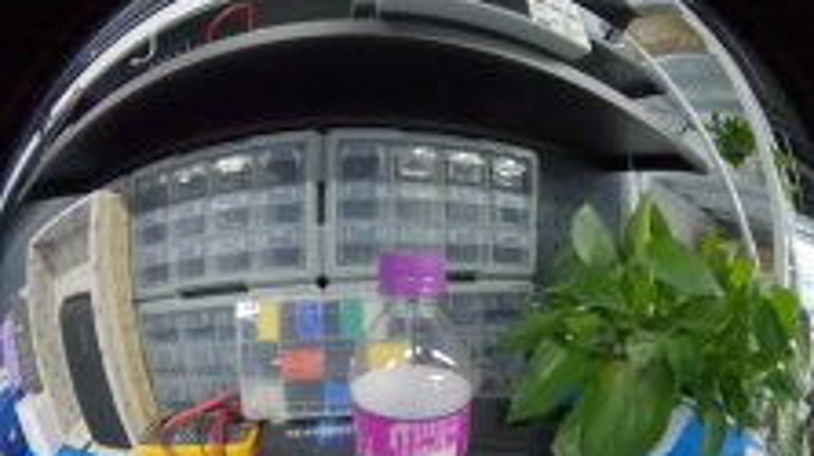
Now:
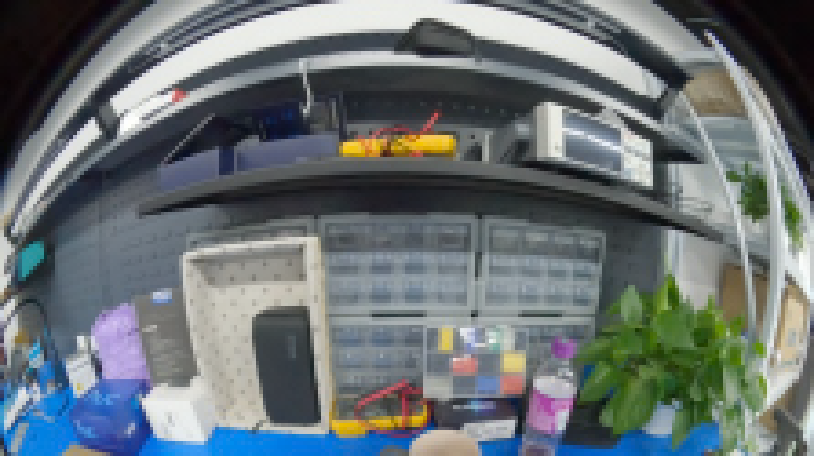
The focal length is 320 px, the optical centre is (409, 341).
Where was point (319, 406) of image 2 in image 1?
[122, 424]
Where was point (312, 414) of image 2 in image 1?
[119, 434]
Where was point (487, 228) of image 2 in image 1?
[333, 144]
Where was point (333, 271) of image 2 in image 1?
[140, 238]
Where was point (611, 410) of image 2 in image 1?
[575, 429]
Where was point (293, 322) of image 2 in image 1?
[82, 306]
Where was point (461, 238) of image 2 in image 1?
[294, 165]
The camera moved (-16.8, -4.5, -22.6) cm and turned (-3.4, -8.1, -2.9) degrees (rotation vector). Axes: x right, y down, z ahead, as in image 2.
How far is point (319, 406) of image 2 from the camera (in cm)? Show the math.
Same point in image 1: (122, 424)
Lens distortion: too large to triangulate
Depth: about 55.3 cm
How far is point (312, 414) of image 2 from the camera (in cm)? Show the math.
Same point in image 1: (119, 434)
Lens distortion: too large to triangulate
Depth: about 55.0 cm
